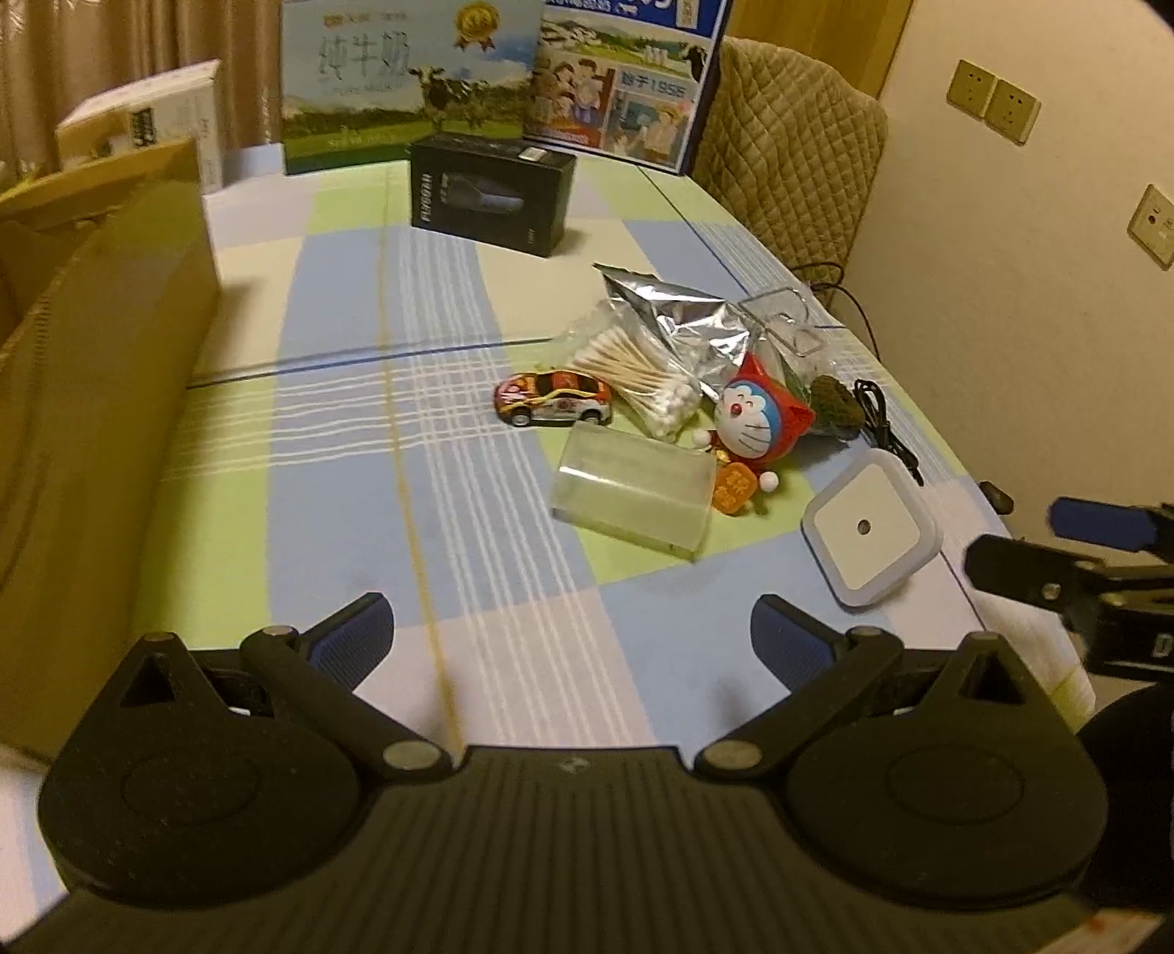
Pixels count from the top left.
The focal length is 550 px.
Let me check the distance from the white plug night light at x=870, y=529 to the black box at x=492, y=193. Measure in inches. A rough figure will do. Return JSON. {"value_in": 14}
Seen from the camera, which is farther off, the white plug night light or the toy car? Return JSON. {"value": "toy car"}
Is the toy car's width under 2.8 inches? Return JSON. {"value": true}
